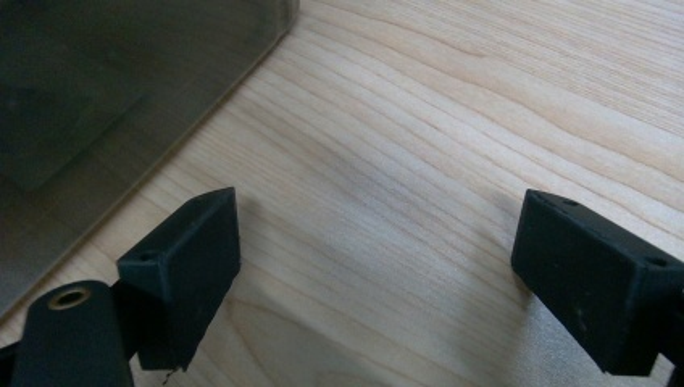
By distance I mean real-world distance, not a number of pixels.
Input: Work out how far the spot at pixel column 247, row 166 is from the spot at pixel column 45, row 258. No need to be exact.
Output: 0.06 metres
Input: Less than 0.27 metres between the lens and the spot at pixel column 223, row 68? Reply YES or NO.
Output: YES
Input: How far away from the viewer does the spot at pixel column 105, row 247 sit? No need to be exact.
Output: 0.10 metres
